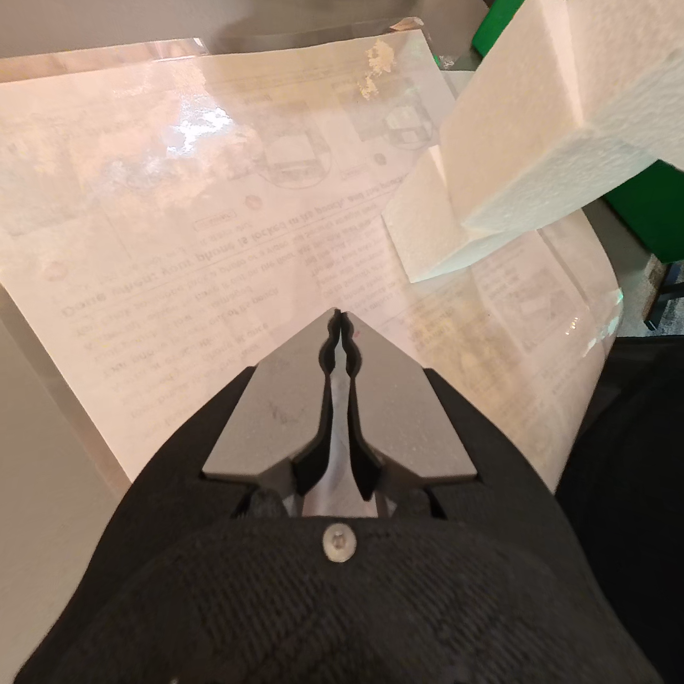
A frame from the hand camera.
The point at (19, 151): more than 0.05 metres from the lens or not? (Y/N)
Y
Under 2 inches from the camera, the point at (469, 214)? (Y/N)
N
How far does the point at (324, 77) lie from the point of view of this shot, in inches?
6.8 inches
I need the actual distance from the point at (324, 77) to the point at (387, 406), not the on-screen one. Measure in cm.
20.2 centimetres
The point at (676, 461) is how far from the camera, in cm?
15.3 centimetres
